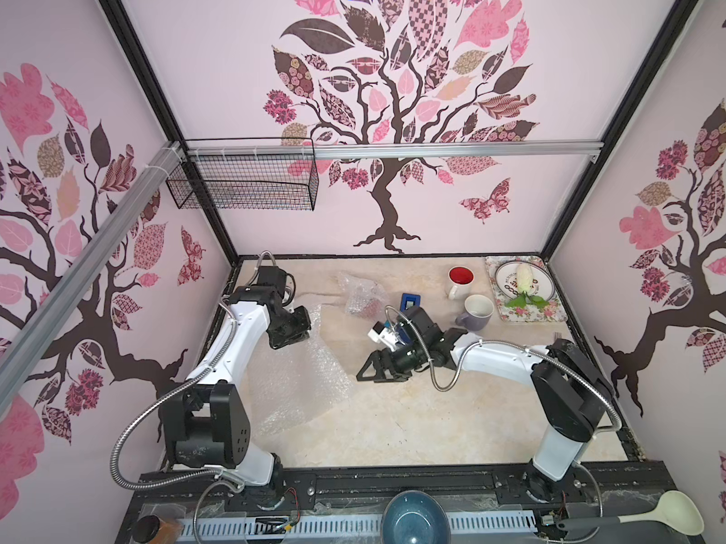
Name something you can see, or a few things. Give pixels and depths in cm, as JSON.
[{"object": "cream ladle grey handle", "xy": [676, 511], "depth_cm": 71.0}, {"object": "blue ceramic bowl", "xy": [414, 516], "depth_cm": 71.3}, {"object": "white slotted cable duct", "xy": [197, 530], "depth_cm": 70.3}, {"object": "white mug red interior", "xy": [460, 279], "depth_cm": 107.5}, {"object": "black base rail", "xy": [566, 501], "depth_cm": 72.7}, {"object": "floral placemat", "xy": [554, 310], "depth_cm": 107.1}]
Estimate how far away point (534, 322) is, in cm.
103.9
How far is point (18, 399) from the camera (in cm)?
51.8
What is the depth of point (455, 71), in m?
0.808
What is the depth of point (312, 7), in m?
0.708
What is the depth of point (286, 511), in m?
0.726
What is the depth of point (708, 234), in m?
0.669
